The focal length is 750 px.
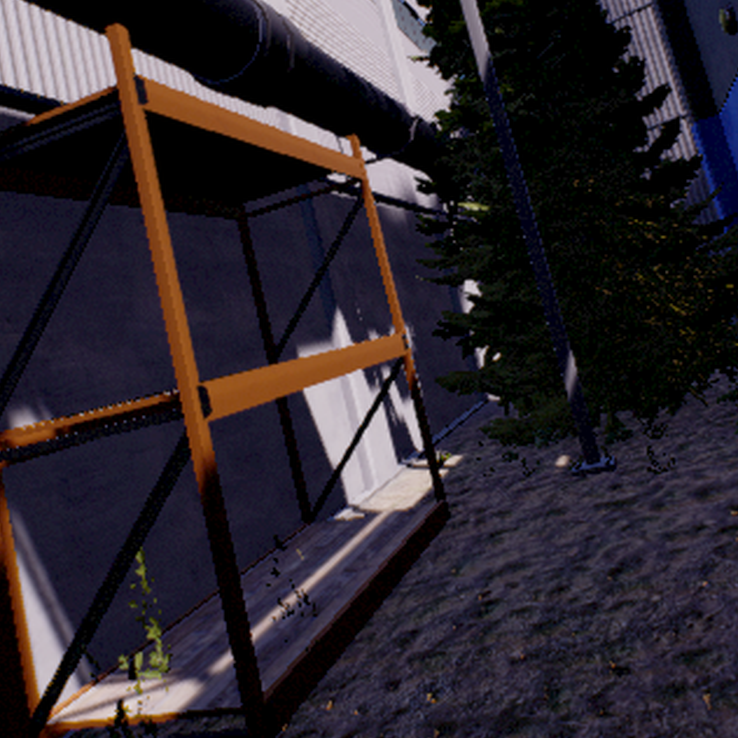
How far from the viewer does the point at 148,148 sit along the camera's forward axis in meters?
5.00

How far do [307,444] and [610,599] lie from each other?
5.37 metres

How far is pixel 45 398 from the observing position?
643cm

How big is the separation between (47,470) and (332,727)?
3.00m

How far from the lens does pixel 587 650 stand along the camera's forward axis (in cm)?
523

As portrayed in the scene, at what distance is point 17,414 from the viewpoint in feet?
20.2

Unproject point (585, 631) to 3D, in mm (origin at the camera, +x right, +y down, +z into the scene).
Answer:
(1484, 1721, 5501)

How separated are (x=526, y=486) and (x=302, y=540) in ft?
9.49

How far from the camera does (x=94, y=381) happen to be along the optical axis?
22.9ft

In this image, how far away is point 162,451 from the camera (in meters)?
7.71

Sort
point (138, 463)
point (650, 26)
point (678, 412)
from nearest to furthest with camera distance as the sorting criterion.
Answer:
point (138, 463) < point (678, 412) < point (650, 26)

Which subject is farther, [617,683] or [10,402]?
[10,402]

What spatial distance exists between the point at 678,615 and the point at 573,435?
23.1ft

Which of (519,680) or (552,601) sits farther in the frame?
(552,601)

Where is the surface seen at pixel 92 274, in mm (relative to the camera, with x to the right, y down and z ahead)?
(-2639, -958, 7154)

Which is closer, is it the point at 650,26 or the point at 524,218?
the point at 524,218

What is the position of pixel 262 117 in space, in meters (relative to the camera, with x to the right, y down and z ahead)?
(-1.66, -3.96, 11.17)

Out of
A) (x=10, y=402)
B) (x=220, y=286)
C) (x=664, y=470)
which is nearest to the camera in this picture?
(x=10, y=402)

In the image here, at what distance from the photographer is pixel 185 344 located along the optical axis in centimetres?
503

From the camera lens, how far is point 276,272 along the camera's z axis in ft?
34.9

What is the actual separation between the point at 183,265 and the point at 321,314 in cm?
351

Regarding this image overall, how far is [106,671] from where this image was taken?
6522 millimetres

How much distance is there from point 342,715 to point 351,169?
18.7 feet
